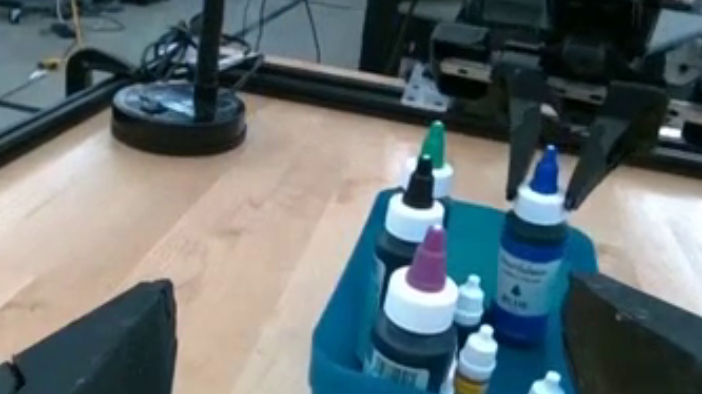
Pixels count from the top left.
Question: A curtain drawn across the picture starting from the right side would cover which first, the dark food coloring bottle at (x=414, y=327) or the blue bottle at (x=532, y=281)?
Answer: the blue bottle

Question: After trading the spots of the blue bottle at (x=532, y=281) and the dark food coloring bottle at (x=414, y=327), which way would the blue bottle at (x=532, y=281) have moved in the picture, right or left?
Answer: left

